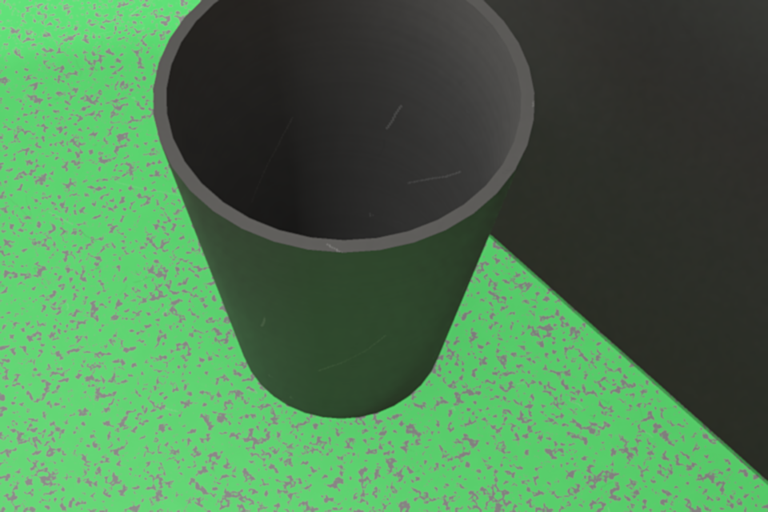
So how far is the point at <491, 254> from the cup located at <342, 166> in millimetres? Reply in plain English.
Approximately 59 millimeters.
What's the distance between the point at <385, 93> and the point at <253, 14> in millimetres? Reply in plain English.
It's about 47 millimeters.
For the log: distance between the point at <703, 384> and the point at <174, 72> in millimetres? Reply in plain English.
Estimated: 347 millimeters.
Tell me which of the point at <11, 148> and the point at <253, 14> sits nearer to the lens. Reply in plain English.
It looks like the point at <253, 14> is nearer.
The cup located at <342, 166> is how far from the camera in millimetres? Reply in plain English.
The depth is 388 millimeters.
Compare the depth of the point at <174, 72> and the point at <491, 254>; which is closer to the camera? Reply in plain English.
That's the point at <174, 72>.
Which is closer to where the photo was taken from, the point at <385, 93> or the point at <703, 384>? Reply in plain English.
The point at <385, 93> is closest.
